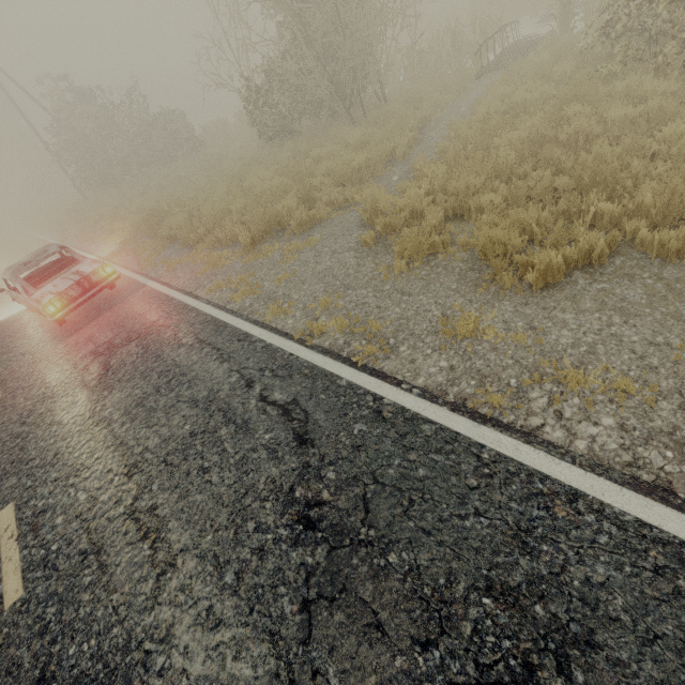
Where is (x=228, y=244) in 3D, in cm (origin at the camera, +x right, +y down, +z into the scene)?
(-305, -262, 916)

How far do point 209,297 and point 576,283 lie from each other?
6.29 m

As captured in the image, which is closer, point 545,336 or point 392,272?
point 545,336

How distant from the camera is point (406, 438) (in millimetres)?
3109

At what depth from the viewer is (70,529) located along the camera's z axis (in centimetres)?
356

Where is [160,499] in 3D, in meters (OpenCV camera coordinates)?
(-1.84, 1.58, 3.46)

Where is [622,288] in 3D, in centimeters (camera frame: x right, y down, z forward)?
(304, -59, 372)

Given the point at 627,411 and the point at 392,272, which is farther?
the point at 392,272

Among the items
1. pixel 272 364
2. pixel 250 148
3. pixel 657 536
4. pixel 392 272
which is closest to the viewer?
pixel 657 536

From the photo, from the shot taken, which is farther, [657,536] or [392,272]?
[392,272]

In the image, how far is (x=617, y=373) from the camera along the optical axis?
3.07 meters

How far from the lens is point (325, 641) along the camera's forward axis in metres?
2.20

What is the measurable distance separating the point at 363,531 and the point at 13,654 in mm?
3064

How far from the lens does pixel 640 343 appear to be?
320cm

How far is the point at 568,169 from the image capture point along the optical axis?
578cm

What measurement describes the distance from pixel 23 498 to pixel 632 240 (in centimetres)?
809

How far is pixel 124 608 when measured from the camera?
2770mm

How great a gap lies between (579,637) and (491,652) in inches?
18.7

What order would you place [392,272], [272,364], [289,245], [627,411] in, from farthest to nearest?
1. [289,245]
2. [392,272]
3. [272,364]
4. [627,411]

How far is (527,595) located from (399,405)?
171 centimetres

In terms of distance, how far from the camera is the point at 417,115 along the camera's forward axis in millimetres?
11656

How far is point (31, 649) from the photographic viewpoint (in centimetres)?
278

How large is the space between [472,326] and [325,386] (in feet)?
6.05
